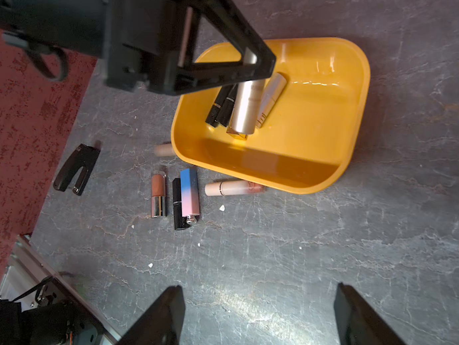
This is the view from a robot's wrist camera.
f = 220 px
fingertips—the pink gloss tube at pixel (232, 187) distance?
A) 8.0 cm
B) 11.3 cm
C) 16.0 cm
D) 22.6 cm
D

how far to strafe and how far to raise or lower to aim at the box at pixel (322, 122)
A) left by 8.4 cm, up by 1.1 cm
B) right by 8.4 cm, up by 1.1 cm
B

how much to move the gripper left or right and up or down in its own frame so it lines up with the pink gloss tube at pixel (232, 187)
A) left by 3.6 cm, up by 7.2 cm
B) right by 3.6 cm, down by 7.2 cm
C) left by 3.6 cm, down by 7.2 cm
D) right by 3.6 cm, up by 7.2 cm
C

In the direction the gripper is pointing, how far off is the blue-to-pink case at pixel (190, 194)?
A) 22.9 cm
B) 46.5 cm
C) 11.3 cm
A

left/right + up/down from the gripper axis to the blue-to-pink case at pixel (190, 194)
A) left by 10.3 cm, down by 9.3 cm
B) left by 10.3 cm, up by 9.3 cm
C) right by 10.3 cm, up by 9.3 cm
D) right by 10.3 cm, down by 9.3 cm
A

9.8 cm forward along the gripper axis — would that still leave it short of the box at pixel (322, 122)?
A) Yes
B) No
A

